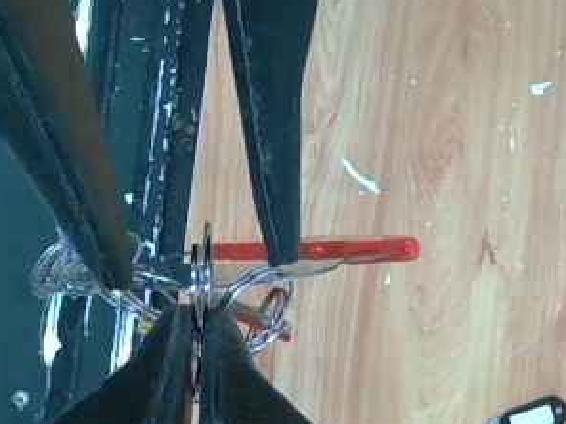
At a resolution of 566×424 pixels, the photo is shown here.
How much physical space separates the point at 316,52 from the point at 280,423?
1.430 feet

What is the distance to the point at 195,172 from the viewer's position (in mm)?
493

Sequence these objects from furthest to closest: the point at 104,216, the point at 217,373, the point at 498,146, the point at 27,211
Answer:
the point at 498,146 → the point at 27,211 → the point at 104,216 → the point at 217,373

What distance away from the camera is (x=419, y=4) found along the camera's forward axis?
1.678ft

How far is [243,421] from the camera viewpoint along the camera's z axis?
0.288 ft

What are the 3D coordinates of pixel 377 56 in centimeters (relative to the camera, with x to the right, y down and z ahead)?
(6.3, -10.4, 50.7)

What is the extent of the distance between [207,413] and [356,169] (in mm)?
420

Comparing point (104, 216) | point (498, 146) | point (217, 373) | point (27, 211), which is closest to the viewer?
point (217, 373)

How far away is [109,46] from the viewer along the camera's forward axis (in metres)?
0.488

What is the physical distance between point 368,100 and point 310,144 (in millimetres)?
49

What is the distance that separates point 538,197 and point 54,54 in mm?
452

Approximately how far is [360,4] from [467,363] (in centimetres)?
25.2

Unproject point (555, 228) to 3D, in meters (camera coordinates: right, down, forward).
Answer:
(0.184, 0.011, 0.518)

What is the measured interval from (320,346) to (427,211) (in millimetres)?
116

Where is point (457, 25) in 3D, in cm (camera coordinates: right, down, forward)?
(11.7, -12.6, 51.4)

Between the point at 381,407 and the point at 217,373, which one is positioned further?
the point at 381,407

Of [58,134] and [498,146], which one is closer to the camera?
[58,134]

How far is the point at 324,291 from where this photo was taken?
1.637 ft

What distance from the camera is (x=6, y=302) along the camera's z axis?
18.63 inches

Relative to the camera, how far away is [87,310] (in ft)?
1.577

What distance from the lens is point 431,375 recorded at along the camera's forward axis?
19.89 inches

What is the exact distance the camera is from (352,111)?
50.4cm

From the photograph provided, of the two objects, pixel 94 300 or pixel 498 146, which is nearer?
pixel 94 300
